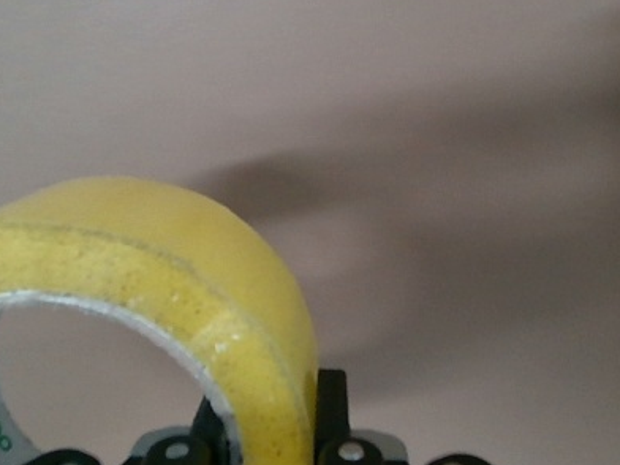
Where along the depth axis is the spot at pixel (11, 132), counting from the camera?
=> approx. 26.6 cm
What's the z-distance of the spot at pixel (168, 211) from the camera?
=> approx. 14.1 cm
Camera distance of the spot at pixel (212, 328)?
=> approx. 12.5 cm
please estimate depth for the spot at pixel (568, 290)
=> approx. 26.5 cm
What's the z-distance of the spot at pixel (190, 65) from the camera?
=> approx. 25.0 cm
